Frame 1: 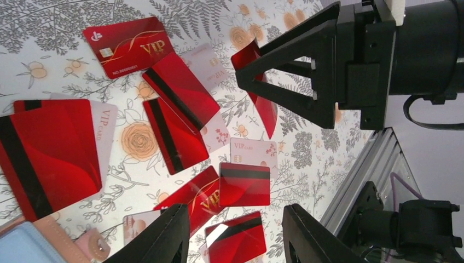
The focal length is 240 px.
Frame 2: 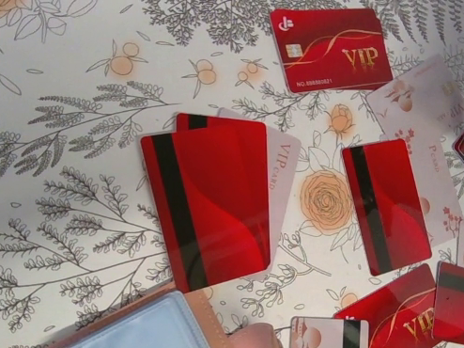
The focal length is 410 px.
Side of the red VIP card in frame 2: right.
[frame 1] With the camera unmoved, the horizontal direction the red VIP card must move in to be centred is right.
